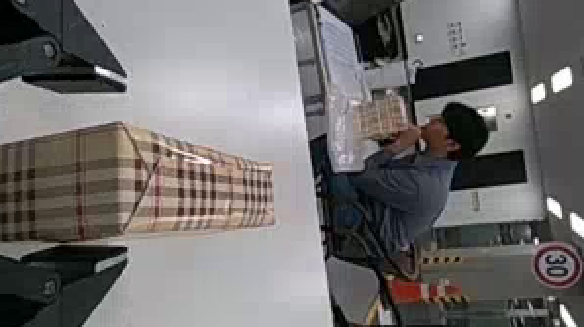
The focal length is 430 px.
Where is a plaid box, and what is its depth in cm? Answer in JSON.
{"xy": [108, 181], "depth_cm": 11.7}
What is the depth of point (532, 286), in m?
6.675
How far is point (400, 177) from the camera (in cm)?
170.2
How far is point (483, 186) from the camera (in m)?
9.442
